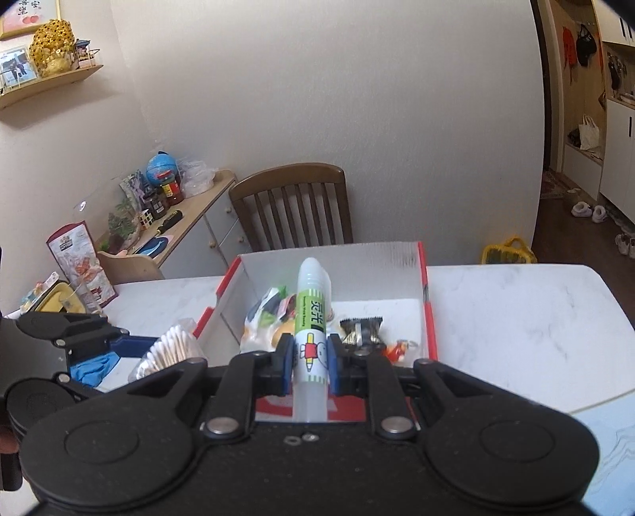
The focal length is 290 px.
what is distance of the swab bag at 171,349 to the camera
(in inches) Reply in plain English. From the viewpoint of this photo, the swab bag at 171,349 is 7.8 inches away.
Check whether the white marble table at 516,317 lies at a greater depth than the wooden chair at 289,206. nope
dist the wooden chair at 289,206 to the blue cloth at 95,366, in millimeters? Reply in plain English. The wooden chair at 289,206 and the blue cloth at 95,366 are 913 millimeters apart.
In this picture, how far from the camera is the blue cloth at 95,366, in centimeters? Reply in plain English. The depth of the blue cloth at 95,366 is 44.6 centimeters.
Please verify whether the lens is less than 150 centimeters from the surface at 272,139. yep
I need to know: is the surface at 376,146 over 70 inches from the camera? nope
